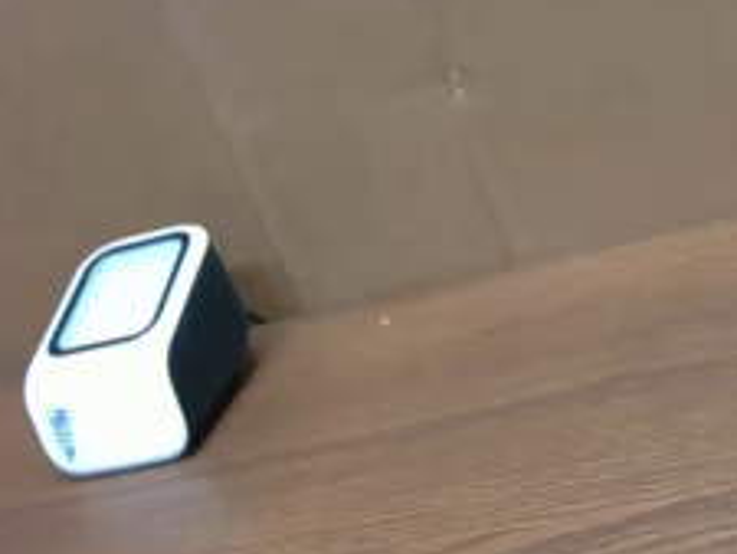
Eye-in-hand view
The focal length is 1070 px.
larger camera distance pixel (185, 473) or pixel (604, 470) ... pixel (185, 473)
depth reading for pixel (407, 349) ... 612 millimetres
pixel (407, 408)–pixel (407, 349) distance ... 70 millimetres
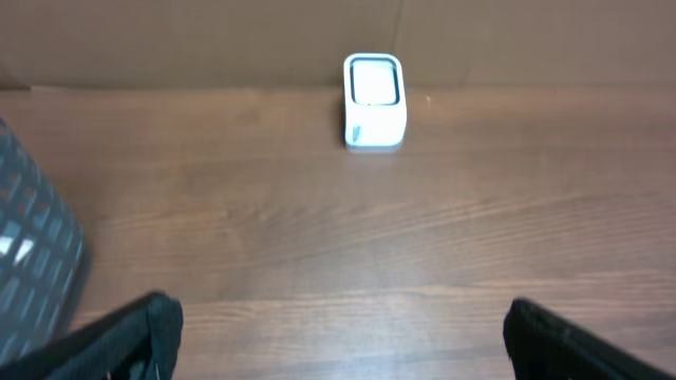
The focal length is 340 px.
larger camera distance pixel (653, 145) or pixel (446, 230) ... pixel (653, 145)
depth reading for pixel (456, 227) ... 456 millimetres
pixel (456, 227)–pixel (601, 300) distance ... 186 millimetres
